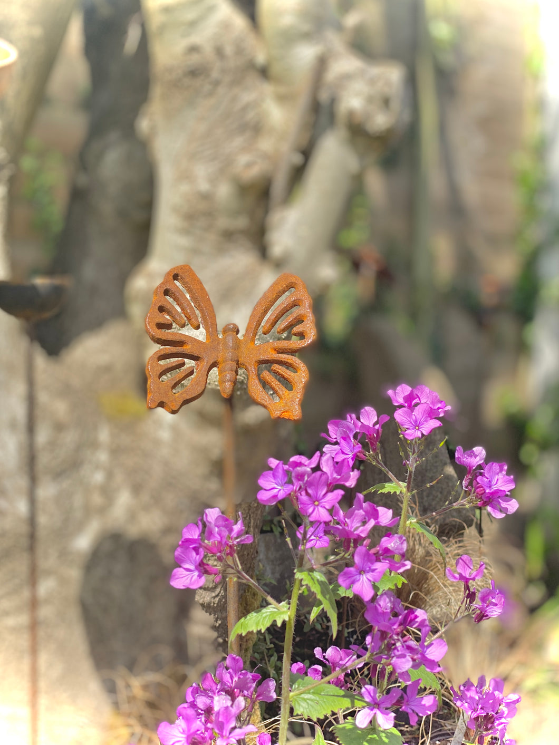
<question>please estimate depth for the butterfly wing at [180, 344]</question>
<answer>56 centimetres</answer>
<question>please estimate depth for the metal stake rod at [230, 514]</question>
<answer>57 centimetres</answer>
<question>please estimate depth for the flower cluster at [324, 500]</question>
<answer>51 centimetres</answer>
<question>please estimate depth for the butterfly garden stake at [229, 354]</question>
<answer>56 centimetres</answer>
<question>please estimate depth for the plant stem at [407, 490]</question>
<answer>54 centimetres</answer>
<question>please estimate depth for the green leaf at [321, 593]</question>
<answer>50 centimetres</answer>
